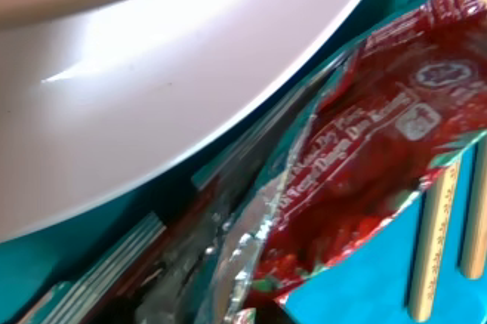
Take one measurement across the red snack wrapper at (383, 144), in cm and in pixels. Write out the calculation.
True size ≈ 2.2 cm
Endpoints: (333, 91), (424, 189)
Size in pixels = √((424 - 333)² + (189 - 91)²) = 134 px
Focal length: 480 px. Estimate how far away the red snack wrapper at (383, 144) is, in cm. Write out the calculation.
Distance = focal length · true size / size in pixels = 480 · 2.2 / 134 = 7.9 cm
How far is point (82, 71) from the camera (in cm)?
7.7
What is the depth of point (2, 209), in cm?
7.2
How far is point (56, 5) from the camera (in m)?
0.073
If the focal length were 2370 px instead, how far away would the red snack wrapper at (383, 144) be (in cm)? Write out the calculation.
Distance = focal length · true size / size in pixels = 2370 · 2.2 / 134 = 38.9 cm
